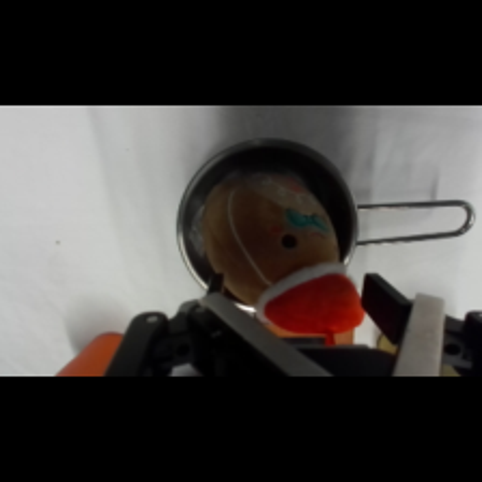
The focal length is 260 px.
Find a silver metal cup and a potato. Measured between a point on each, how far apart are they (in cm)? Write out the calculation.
Silver metal cup: at (231, 177), depth ≈ 18.6 cm
Potato: at (259, 233), depth ≈ 15.0 cm
Difference in the image plane ≈ 4.5 cm
Depth difference = 18.6 - 15.0 = 3.6 cm
Straight-line distance = √(difference in the image plane² + depth difference²) = √(4.5² + 3.6²) = 5.8 cm
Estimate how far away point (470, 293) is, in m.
0.26
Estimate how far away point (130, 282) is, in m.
0.26
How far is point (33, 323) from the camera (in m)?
0.28
